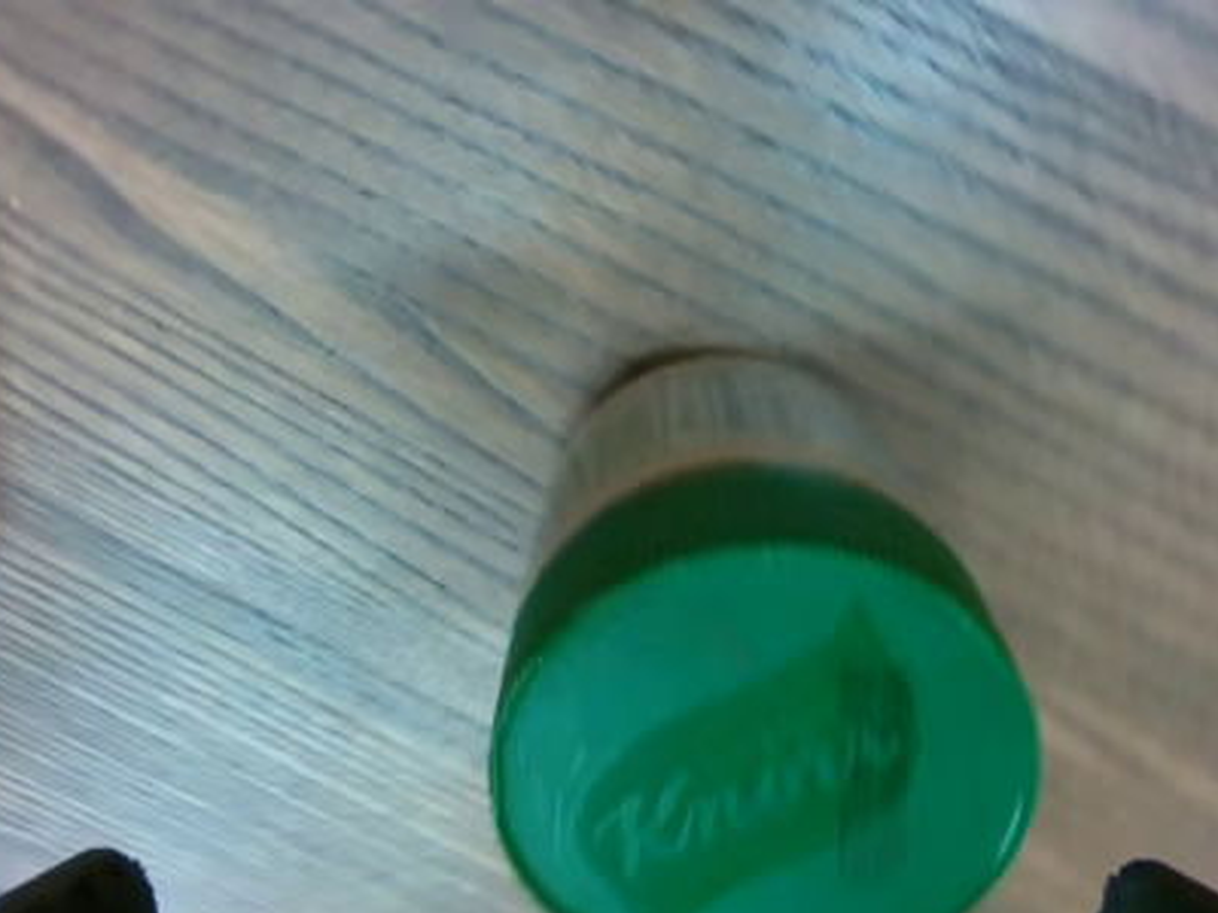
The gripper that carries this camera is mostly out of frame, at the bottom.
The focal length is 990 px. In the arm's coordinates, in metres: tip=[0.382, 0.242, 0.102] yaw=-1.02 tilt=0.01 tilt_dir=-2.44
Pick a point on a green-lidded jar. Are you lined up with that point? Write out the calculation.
Green-lidded jar: at (765, 747)
Spot straight below the gripper: (629, 800)
Offset right in the picture ≈ 0.014 m
Offset up in the picture ≈ 0.008 m
Picture right, in the arm's axes = (cos(yaw), sin(yaw)) = (cos(-1.02), sin(-1.02)) = (0.523, -0.852)
Picture up, in the arm's axes = (-sin(yaw), cos(yaw)) = (0.852, 0.523)
Move = offset right * picture right + offset up * picture up = 0.014 * (0.523, -0.852) + 0.008 * (0.852, 0.523) = (0.014, -0.008) m
New position = tip + move = (0.382, 0.242) + (0.014, -0.008) = (0.396, 0.234) m
Distance to move = sqrt(0.014^2 + (-0.008)^2) = 0.016 m
Lined up (within 0.02 m)? 0.016 < 0.02, so yes
